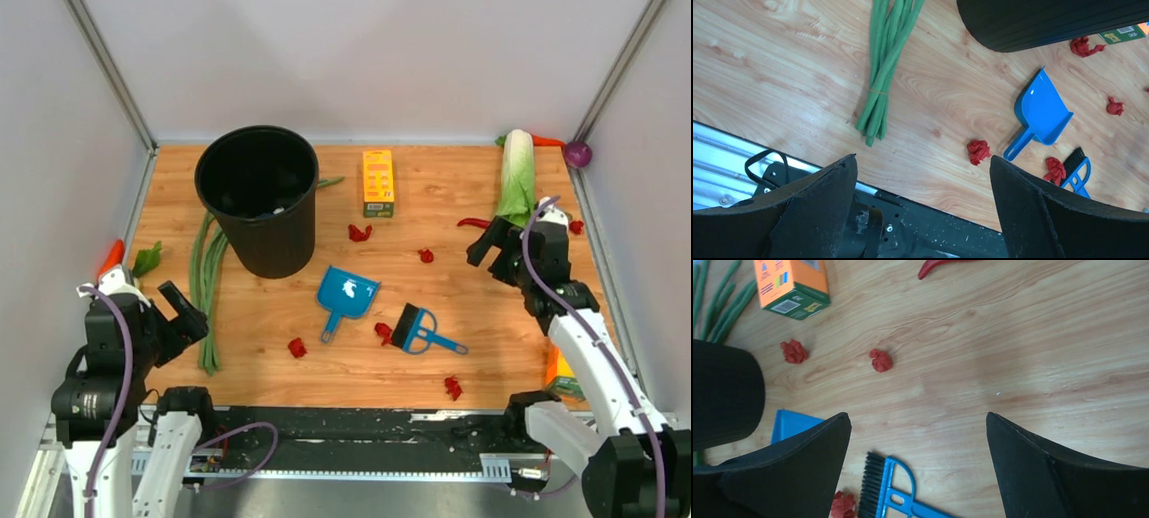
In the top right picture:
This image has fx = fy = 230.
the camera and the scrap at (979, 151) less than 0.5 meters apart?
yes
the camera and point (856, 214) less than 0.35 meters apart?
yes
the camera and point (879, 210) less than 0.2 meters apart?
no
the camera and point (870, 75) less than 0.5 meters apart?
yes
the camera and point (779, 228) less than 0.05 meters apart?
no
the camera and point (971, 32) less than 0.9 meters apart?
yes
